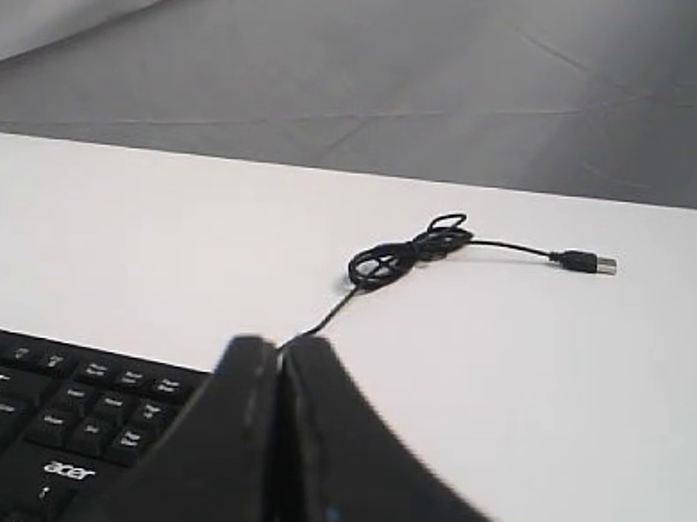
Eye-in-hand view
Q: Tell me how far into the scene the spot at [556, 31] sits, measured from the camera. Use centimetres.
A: About 105.8 centimeters.
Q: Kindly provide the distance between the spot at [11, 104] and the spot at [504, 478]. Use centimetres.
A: About 106.3 centimeters.
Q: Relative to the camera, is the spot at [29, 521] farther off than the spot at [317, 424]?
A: Yes.
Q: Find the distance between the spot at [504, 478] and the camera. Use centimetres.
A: About 41.3 centimeters.
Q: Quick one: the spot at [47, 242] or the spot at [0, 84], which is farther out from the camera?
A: The spot at [0, 84].
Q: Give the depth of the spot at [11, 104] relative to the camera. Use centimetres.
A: About 125.3 centimeters.
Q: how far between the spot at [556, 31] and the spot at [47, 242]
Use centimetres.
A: About 70.6 centimeters.
